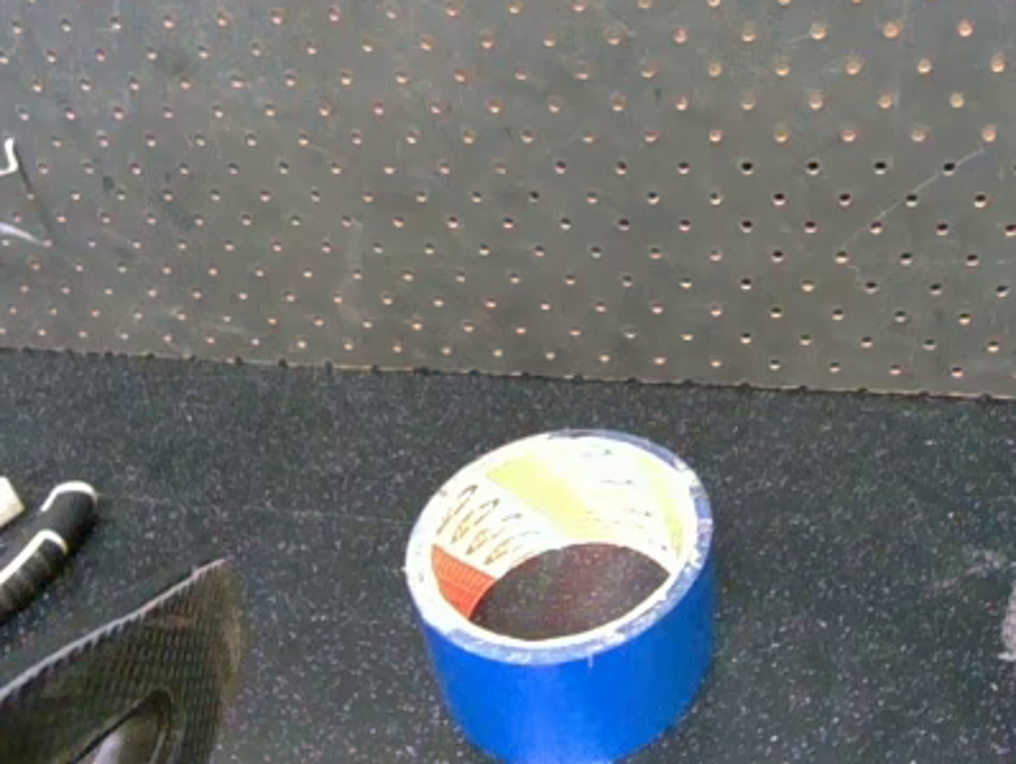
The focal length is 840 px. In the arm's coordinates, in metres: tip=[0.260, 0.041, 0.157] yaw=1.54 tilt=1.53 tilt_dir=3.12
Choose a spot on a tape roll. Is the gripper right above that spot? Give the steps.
Tape roll: at (624, 652)
Where the gripper would land: below the image
Offset right in the image ≈ -0.009 m
Offset up in the image ≈ 0.073 m
Image right, in the arm's axes = (cos(yaw), sin(yaw)) = (cos(1.54), sin(1.54)) = (0.031, 1.000)
Image up, in the arm's axes = (-sin(yaw), cos(yaw)) = (-1.000, 0.031)
Move = offset right × image right + offset up × image up = -0.009 × (0.031, 1.000) + 0.073 × (-1.000, 0.031) = (-0.073, -0.007) m
Target = tip + move = (0.260, 0.041) + (-0.073, -0.007) = (0.187, 0.034) m
Distance to move = √((-0.073)² + (-0.007)²) = 0.073 m
Lined up (within 0.02 m)? 0.073 ≥ 0.02, so no
